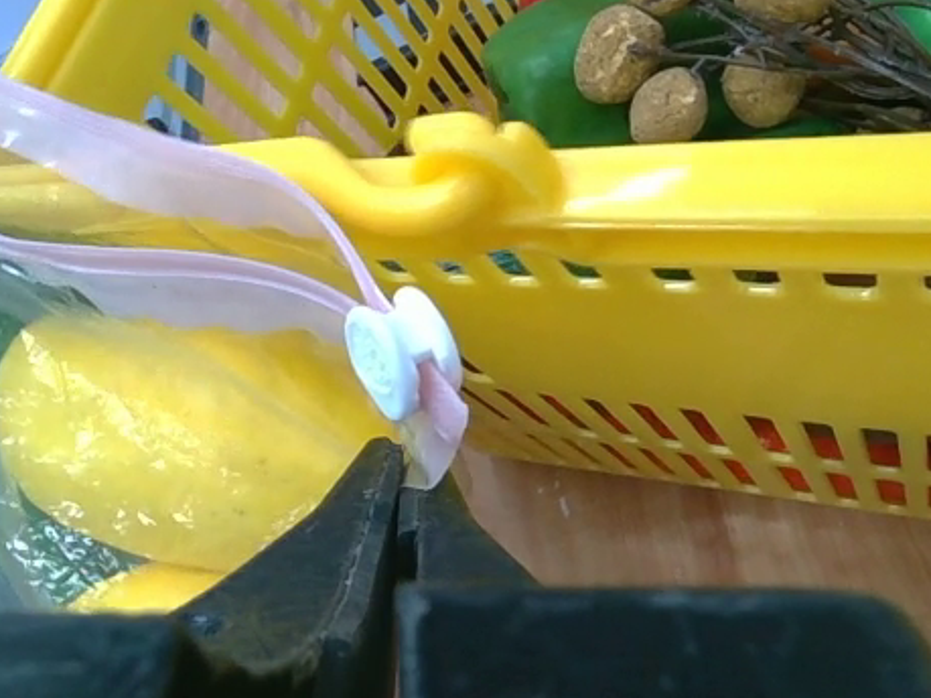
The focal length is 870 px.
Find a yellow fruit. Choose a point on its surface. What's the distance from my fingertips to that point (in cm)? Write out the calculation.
Where the fingertips would meet: at (404, 464), depth ≈ 14.9 cm
Yellow fruit: at (181, 435), depth ≈ 19.8 cm
Forward = object depth − fingertip depth = 19.8 − 14.9 = 4.9 cm
Right of the fingertips ≈ -5.3 cm
Down from the fingertips ≈ -0.1 cm
Straight-line distance = √(forward² + right² + down²) = √(4.9² + (-5.3)² + (-0.1)²) = 7.2 cm
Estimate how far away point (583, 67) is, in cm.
25.2
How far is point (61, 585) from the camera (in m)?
0.216
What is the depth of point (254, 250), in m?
0.172
